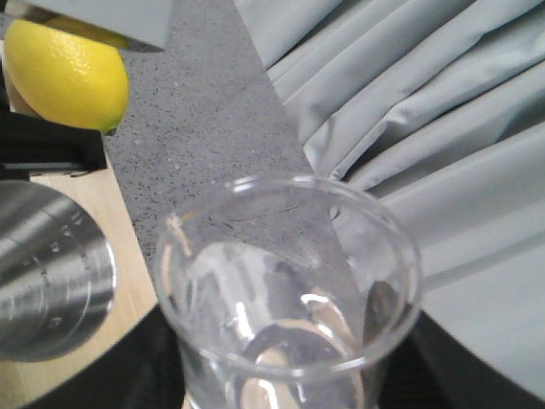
pixel (x=266, y=301) observed depth (centimeters): 13
pixel (x=538, y=360) observed depth (centimeters): 49
pixel (x=311, y=340) observed depth (centimeters): 12
pixel (x=149, y=224) observed depth (centimeters): 37
pixel (x=48, y=107) observed depth (centimeters): 28
pixel (x=522, y=398) observed depth (centimeters): 7
